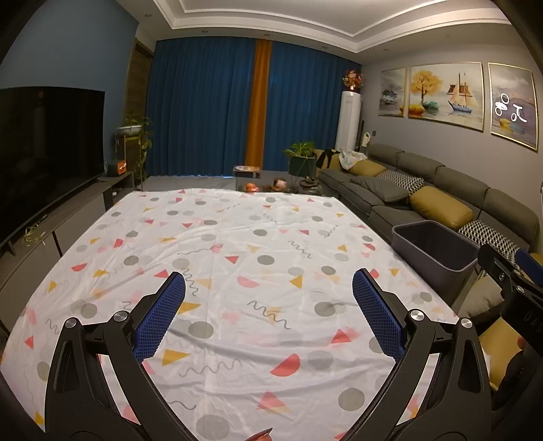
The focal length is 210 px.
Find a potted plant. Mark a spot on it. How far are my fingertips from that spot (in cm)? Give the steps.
Where the fingertips would meet: at (269, 270), depth ≈ 13.1 cm
Potted plant: at (302, 158), depth ≈ 142.9 cm
Forward = object depth - fingertip depth = 142.9 - 13.1 = 129.8 cm
Right of the fingertips ≈ 23.7 cm
Down from the fingertips ≈ -44.6 cm
Straight-line distance = √(forward² + right² + down²) = √(129.8² + 23.7² + (-44.6)²) = 139.3 cm
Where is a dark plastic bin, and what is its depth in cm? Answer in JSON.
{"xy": [444, 257], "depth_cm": 44.9}
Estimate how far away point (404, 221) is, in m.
1.34
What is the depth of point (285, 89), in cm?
288.0
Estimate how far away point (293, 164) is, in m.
1.49
